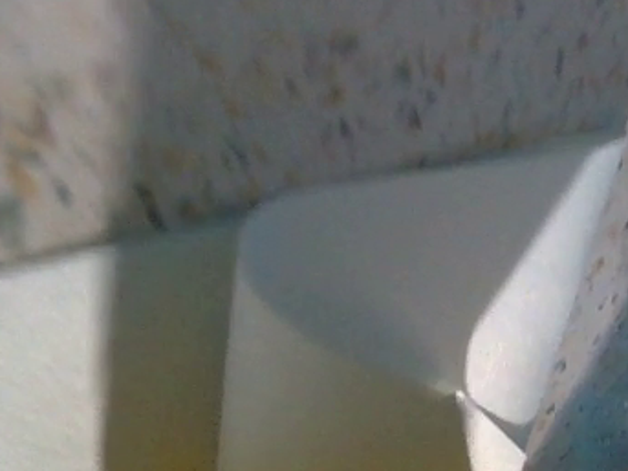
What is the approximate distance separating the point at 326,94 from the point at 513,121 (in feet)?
0.100

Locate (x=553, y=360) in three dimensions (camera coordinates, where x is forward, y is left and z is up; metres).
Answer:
(0.119, -0.041, -0.021)

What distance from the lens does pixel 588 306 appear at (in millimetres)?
122

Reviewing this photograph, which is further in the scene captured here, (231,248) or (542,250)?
(542,250)

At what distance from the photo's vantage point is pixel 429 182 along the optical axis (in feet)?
0.258

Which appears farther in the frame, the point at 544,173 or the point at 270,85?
the point at 544,173

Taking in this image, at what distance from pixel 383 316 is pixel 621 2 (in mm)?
50

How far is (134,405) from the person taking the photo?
65mm

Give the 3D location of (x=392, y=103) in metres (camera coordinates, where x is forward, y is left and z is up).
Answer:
(0.070, -0.008, 0.013)

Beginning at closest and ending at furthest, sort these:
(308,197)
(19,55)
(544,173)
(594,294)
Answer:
(19,55), (308,197), (544,173), (594,294)

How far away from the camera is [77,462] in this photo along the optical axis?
0.207 ft

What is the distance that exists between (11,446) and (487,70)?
60 millimetres

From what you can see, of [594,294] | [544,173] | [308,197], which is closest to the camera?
[308,197]

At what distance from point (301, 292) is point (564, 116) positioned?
0.145ft

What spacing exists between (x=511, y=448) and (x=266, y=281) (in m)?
0.070

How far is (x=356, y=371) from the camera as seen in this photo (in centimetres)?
8.4

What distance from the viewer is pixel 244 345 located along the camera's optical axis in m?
0.071

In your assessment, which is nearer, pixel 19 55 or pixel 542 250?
pixel 19 55

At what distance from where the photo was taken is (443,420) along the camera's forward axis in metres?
0.101

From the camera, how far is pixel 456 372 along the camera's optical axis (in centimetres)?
9.8

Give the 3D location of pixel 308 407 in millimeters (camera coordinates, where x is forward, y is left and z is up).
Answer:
(81, 1, -20)

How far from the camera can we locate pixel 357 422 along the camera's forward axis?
8.8 centimetres
